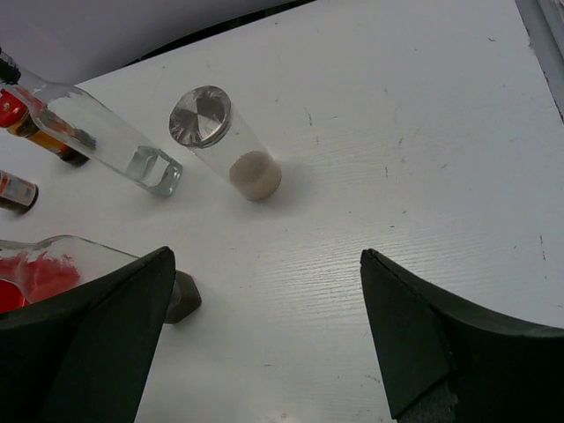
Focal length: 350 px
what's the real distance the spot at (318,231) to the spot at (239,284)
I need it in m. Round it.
approximately 0.12 metres
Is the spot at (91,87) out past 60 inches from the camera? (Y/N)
N
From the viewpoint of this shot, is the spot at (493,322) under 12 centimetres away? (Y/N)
Y
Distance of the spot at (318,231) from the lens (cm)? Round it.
approximately 42 centimetres
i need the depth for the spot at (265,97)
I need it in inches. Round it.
approximately 20 inches
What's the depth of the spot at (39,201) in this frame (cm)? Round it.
approximately 62 centimetres
